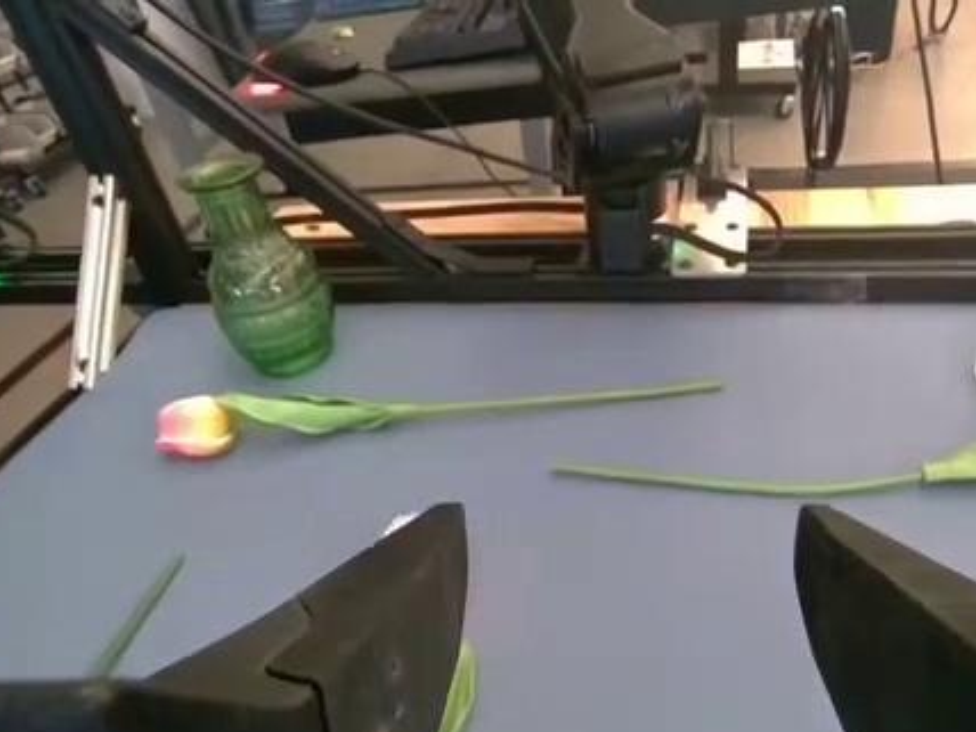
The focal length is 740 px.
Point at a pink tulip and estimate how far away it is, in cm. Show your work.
Position in the image: (194, 420)
Edge pixels: (158, 426), (233, 426)
Size in the image = 233 - 158 = 75 px
Actual size ≈ 4.4 cm
Distance from the camera = focal length · actual size / size in the image = 740 · 4.4 / 75 = 43.4 cm
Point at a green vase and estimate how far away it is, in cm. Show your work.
Position in the image: (270, 293)
Edge pixels: (224, 158), (296, 375)
Size in the image = √((296 - 224)² + (375 - 158)²) = 229 px
Actual size ≈ 13.7 cm
Distance from the camera = focal length · actual size / size in the image = 740 · 13.7 / 229 = 44.3 cm
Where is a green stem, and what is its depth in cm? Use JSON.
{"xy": [568, 468], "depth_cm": 39.2}
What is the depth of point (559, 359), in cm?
46.8
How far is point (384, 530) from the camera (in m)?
0.373
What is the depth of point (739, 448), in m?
0.389
